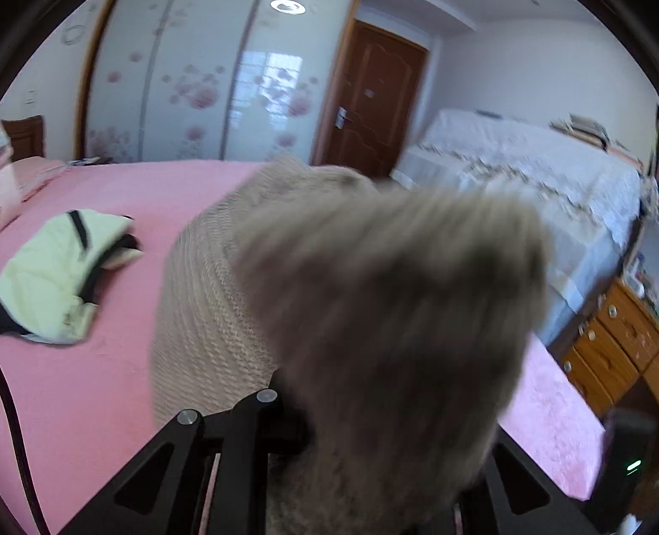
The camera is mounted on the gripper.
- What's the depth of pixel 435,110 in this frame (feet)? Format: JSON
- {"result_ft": 7.2}
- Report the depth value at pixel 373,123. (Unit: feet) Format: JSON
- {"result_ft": 8.0}
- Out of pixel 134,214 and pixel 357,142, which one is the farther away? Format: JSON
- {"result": "pixel 357,142"}
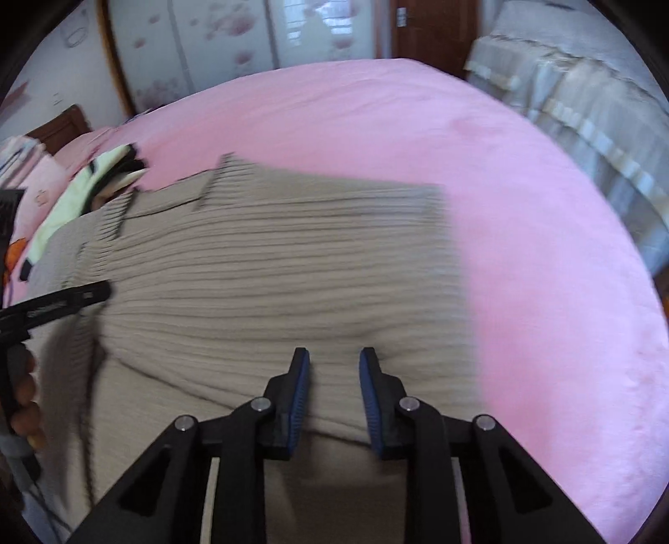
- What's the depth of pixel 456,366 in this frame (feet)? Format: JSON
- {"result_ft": 0.4}
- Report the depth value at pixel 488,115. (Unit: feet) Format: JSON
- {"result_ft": 1.1}
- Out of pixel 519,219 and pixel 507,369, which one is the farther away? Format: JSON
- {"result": "pixel 519,219"}
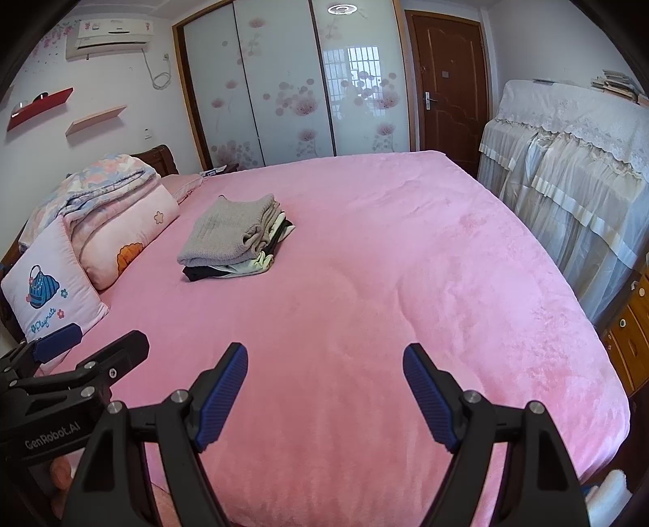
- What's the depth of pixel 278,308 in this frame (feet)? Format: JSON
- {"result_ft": 1.6}
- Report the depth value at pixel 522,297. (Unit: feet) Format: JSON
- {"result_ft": 1.3}
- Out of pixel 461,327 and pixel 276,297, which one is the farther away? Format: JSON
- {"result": "pixel 276,297"}
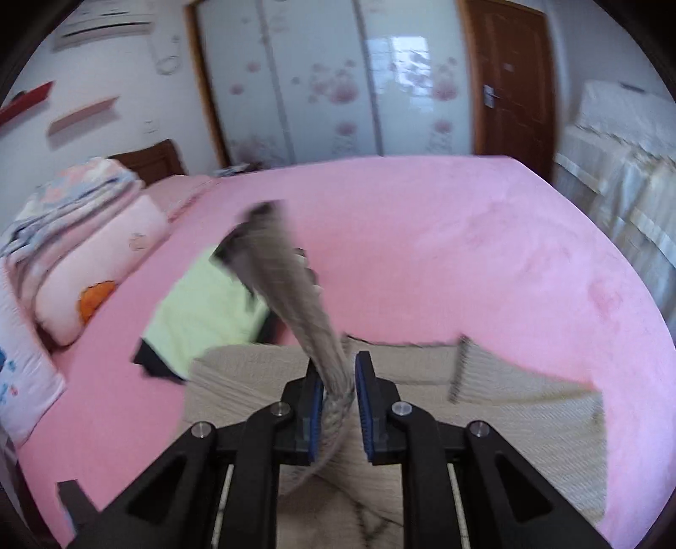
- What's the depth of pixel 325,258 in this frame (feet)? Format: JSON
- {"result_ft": 1.7}
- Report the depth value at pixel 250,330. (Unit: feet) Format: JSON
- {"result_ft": 1.1}
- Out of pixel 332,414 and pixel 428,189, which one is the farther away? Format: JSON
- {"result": "pixel 428,189"}
